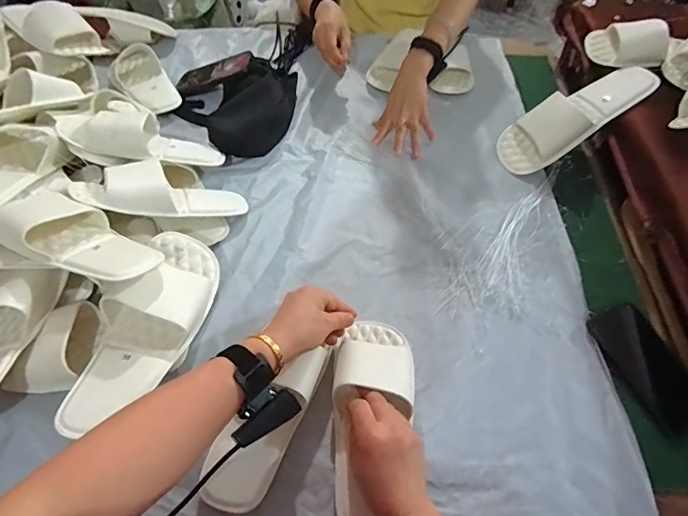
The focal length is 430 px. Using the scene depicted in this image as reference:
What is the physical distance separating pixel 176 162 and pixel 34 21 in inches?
15.43

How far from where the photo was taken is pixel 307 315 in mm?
473

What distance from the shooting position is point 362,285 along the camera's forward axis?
2.006ft

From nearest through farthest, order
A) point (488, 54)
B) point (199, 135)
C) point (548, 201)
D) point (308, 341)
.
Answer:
1. point (308, 341)
2. point (548, 201)
3. point (199, 135)
4. point (488, 54)

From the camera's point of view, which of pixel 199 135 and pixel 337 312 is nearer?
pixel 337 312

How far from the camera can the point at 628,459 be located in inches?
19.08

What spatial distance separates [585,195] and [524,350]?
31.3 centimetres

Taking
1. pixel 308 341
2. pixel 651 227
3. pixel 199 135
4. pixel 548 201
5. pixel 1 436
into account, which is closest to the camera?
pixel 308 341

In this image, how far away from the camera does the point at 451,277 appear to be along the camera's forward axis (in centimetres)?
61.2

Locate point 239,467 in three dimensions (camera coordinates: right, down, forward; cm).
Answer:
(-11.3, 22.7, 46.6)

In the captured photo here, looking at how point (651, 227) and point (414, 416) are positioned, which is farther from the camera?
point (651, 227)

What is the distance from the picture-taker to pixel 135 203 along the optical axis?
0.591 metres

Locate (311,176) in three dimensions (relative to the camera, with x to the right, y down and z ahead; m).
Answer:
(-0.054, -0.136, 0.728)

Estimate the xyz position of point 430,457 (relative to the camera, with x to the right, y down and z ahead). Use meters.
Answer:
(0.098, 0.226, 0.486)

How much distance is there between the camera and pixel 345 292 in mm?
604

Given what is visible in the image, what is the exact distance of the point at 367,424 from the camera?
0.423m

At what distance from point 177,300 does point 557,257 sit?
53.4cm

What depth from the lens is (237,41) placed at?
3.201ft

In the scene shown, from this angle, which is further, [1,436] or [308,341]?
[1,436]

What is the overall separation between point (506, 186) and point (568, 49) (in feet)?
1.406

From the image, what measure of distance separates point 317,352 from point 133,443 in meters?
0.226

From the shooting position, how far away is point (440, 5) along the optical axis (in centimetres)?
76.5

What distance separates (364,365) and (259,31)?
81.0cm
